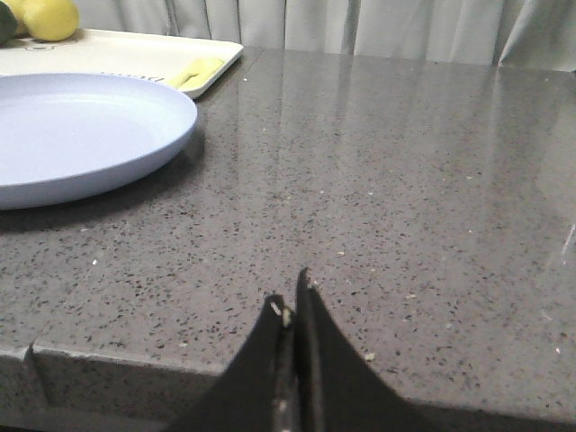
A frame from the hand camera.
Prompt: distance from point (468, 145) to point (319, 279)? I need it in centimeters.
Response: 25

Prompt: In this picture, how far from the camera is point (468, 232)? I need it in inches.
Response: 11

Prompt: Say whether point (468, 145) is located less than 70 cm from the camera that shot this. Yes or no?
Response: yes

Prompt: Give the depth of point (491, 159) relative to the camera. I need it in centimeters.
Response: 38

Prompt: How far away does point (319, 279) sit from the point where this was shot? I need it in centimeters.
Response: 23

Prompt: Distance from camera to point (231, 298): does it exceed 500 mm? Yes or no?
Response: no

